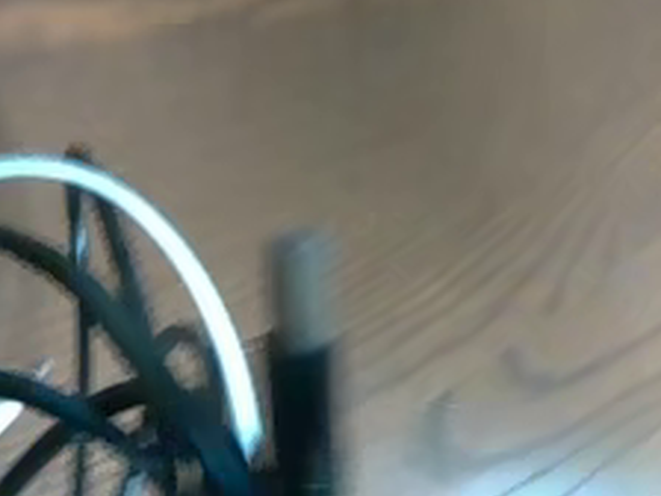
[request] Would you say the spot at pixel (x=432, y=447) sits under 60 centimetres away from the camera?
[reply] Yes.
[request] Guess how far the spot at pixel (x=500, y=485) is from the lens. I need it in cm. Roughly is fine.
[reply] 46 centimetres.
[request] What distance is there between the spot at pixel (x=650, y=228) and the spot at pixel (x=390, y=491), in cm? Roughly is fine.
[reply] 30 centimetres.
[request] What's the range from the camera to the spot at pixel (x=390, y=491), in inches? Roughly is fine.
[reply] 16 inches.
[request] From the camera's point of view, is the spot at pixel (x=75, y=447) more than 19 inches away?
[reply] No.
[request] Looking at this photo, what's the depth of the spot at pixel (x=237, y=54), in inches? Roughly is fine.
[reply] 15 inches.
